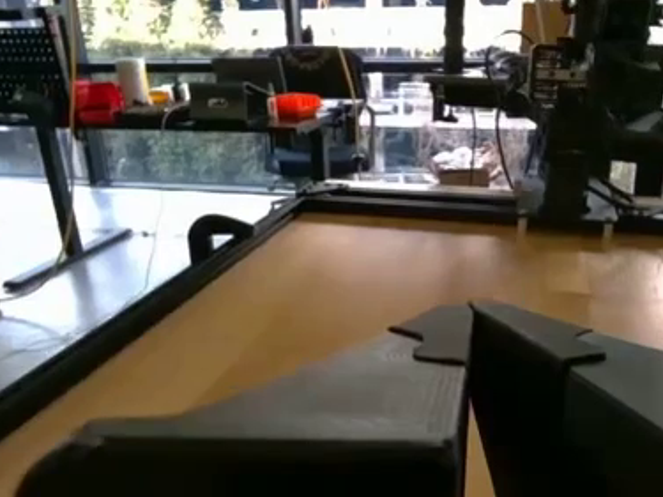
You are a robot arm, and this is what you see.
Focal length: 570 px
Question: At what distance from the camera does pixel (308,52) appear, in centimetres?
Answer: 260.6 centimetres

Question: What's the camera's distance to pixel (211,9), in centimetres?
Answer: 287.9 centimetres

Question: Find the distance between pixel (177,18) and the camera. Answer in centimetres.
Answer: 293.0 centimetres

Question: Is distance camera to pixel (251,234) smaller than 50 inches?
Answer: yes

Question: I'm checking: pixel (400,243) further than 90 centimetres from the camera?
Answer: no

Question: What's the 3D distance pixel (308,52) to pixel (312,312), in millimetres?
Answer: 2287 millimetres

